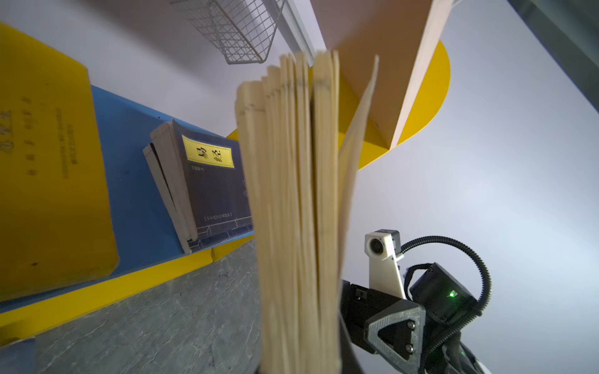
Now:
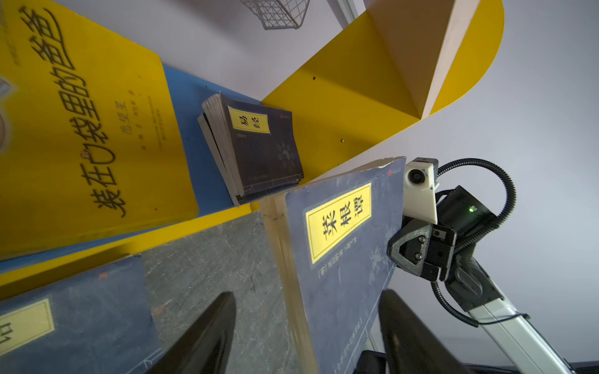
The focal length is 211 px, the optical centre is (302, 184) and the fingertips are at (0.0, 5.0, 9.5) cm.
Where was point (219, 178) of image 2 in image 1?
[166, 221]
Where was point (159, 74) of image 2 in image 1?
[81, 85]
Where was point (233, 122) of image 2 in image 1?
[188, 152]
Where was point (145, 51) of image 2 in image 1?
[64, 57]
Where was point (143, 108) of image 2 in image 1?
[44, 122]
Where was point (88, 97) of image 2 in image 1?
out of view
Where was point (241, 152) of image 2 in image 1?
[196, 187]
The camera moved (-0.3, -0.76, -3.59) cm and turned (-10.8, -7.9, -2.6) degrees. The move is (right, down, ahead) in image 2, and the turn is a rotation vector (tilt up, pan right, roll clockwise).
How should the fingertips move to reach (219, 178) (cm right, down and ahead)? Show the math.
In image 1: (166, 221)
Lens distortion: small
Corrected for the turn = (166, 221) rotated by (10.8, 7.9, 2.6) degrees = (205, 175)
Parallax in x = 205 - 219 = -14 px
Pixels from centre = 205 - 302 = -97 px
Depth = (focal length * move right - pixels from centre * move ahead) / parallax = (211 * (-0.3) - (-97) * (-3.59)) / (-14) = (-63.3 - 348.23) / (-14) = -411.53 / (-14) = 29.4 cm
Right of the camera = (x - centre x) * depth / focal length = (219 - 302) * 29.4 / 211 = -11.6 cm
Down from the camera = (y - centre y) * depth / focal length = (178 - 184) * 29.4 / 211 = -0.8 cm
From the fingertips = (right, down, depth) - fingertips = (-11.6, -0.8, 29.4) - (0.0, 5.0, 9.5) = (-11.6, -5.8, 19.9) cm
Between the fingers? no
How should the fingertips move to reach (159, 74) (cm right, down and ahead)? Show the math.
In image 1: (81, 85)
Lens distortion: small
Corrected for the turn = (81, 85) rotated by (10.8, 7.9, 2.6) degrees = (120, 39)
Parallax in x = 120 - 159 = -39 px
Pixels from centre = 120 - 302 = -182 px
Depth = (focal length * move right - pixels from centre * move ahead) / parallax = (211 * (-0.3) - (-182) * (-3.59)) / (-39) = (-63.3 - 653.38) / (-39) = -716.68 / (-39) = 18.4 cm
Right of the camera: about -12.5 cm
Down from the camera: about -9.1 cm
From the fingertips = (right, down, depth) - fingertips = (-12.5, -9.1, 18.4) - (0.0, 5.0, 9.5) = (-12.5, -14.1, 8.9) cm
Between the fingers? no
